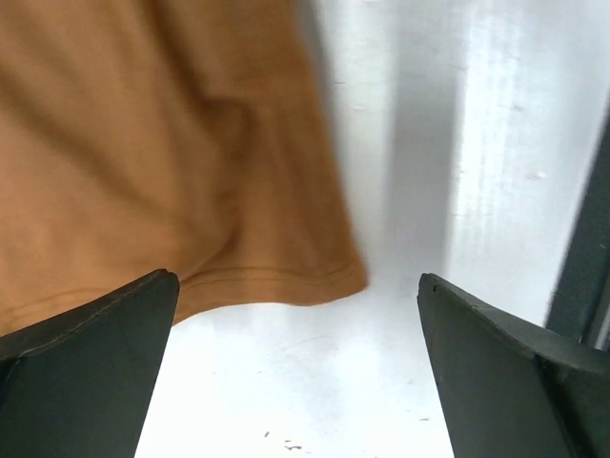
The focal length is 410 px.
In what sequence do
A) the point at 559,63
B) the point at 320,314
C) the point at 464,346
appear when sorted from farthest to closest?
the point at 320,314, the point at 559,63, the point at 464,346

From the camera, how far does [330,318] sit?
0.594ft

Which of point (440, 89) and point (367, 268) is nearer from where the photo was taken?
point (440, 89)

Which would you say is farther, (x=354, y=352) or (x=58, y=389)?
(x=354, y=352)

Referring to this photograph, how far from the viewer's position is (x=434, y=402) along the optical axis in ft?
0.64

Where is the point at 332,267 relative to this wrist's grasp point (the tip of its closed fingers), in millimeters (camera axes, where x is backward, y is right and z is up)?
(-19, 15, 3)

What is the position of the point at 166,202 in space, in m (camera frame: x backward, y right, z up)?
(-0.162, -0.054, 0.010)

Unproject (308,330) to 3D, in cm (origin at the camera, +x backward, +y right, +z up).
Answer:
(-18.6, 0.2, -4.6)

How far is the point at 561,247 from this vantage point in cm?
15.4

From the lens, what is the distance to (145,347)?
0.12m

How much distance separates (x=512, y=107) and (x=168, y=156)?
12.3cm

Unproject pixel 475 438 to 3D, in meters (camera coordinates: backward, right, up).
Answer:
(-0.097, 0.041, -0.050)

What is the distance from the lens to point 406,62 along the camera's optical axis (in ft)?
0.44

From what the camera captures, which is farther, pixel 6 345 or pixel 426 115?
pixel 426 115

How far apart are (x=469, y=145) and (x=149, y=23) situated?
0.12 meters

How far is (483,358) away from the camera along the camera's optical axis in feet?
0.30

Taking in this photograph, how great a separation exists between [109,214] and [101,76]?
53 mm

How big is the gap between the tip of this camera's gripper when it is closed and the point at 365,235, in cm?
3.4

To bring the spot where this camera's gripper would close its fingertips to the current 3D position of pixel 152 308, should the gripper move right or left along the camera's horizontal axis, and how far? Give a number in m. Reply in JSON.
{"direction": "left", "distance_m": 0.044}

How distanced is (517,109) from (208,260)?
128 mm

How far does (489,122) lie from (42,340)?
14.2 cm

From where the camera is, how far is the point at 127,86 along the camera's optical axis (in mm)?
147

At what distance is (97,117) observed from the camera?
15.3 cm

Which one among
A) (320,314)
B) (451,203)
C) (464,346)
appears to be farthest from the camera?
(320,314)

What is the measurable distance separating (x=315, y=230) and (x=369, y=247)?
0.02 m

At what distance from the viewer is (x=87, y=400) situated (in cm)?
9.2

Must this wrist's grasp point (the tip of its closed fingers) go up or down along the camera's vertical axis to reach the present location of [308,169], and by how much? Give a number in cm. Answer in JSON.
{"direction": "up", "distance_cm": 4.1}
